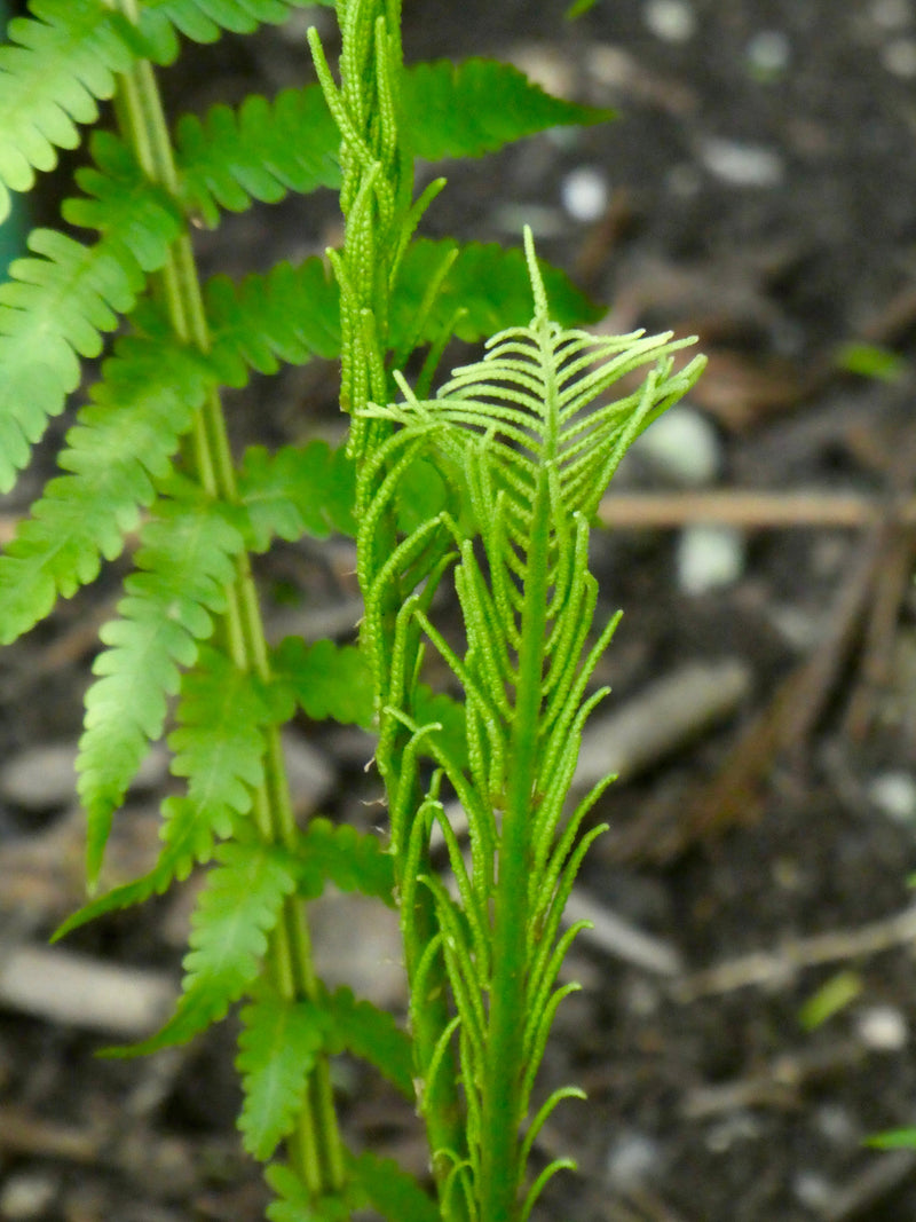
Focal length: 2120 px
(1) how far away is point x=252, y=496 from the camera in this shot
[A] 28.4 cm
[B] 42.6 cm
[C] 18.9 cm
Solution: [B]
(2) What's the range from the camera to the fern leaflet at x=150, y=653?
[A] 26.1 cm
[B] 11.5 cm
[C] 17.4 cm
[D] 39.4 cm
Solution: [D]
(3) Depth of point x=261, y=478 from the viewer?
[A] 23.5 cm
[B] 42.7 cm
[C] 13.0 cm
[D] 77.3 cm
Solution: [B]
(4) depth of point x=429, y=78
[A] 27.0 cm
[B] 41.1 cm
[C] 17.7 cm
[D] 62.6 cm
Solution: [B]
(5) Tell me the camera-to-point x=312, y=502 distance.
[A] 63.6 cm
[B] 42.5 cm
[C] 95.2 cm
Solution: [B]
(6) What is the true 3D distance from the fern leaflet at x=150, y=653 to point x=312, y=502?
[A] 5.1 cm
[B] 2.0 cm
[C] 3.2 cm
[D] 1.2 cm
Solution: [A]
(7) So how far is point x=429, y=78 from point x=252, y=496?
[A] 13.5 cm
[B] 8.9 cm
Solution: [B]
